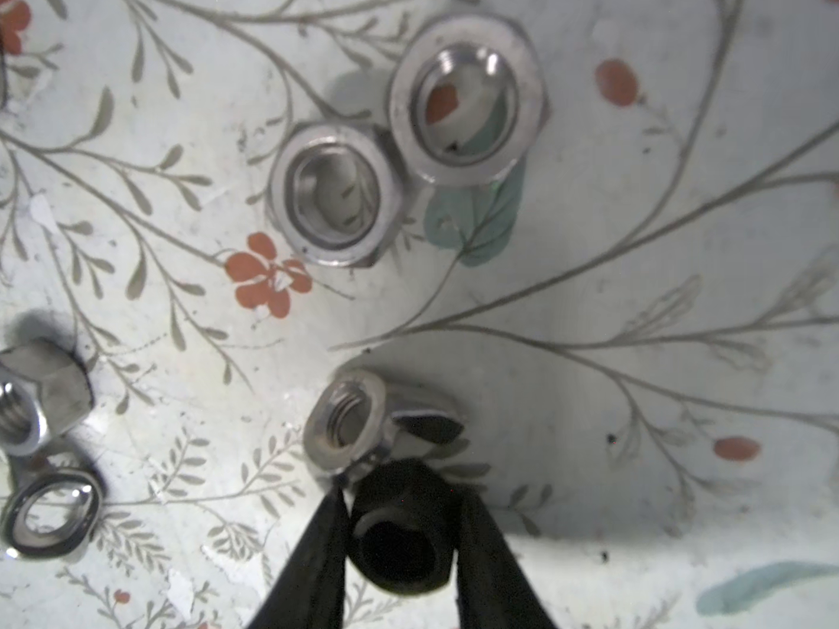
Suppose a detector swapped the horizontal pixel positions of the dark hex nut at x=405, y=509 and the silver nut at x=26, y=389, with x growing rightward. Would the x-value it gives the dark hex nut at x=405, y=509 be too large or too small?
Too small

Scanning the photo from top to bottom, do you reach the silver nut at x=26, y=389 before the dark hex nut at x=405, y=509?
Yes

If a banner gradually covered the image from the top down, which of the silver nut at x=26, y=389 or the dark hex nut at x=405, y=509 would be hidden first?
The silver nut

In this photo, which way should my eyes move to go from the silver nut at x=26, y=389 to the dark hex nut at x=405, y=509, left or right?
Right

